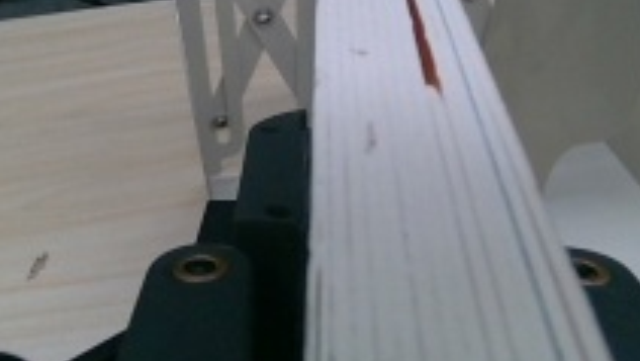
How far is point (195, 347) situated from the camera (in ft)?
0.22

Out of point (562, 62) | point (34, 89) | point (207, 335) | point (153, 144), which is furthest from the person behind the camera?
point (34, 89)

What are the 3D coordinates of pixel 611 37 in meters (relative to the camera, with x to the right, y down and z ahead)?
(0.103, -0.051, 0.233)

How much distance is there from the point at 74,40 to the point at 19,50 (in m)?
0.04

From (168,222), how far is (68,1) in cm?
133.6

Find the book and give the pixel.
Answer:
(386,150)

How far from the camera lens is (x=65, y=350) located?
280 mm

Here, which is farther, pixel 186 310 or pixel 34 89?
pixel 34 89

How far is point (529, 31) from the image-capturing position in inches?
11.22

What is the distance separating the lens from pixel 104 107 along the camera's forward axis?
38.4cm

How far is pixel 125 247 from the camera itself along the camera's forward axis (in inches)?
12.49

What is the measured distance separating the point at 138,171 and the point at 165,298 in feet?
0.94

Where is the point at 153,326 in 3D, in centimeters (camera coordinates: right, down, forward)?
(-1.8, 1.5, 7.1)

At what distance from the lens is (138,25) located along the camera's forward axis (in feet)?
1.45

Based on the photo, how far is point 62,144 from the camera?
0.36m

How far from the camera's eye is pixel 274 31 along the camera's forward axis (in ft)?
0.96

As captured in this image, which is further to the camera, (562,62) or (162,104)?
(162,104)

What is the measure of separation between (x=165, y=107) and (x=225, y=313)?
1.072ft
